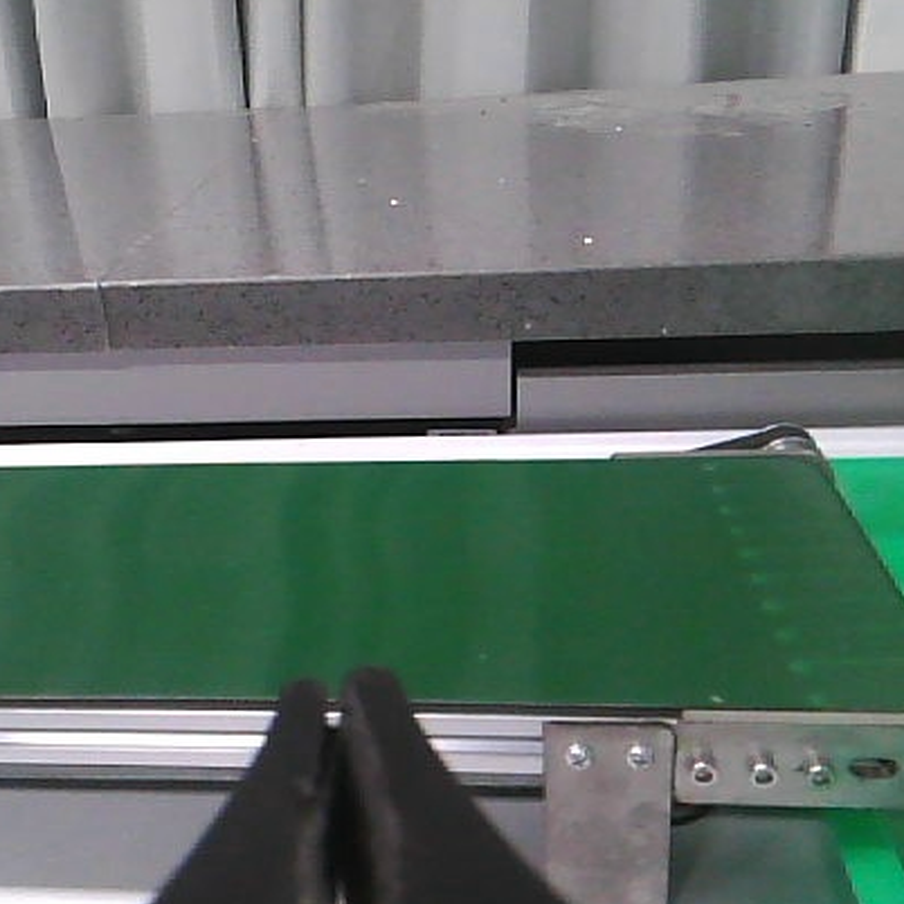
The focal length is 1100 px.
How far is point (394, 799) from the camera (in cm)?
8.7
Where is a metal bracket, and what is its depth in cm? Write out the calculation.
Location: (608, 770)
Edges: (545, 819), (669, 819)
Size in pixels = 669 - 545 = 124 px
Actual size ≈ 3.2 cm
Depth = focal length · actual size / size in pixels = 1100 · 3.2 / 124 = 28.4 cm
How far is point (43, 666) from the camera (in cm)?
32.7
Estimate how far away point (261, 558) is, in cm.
36.9
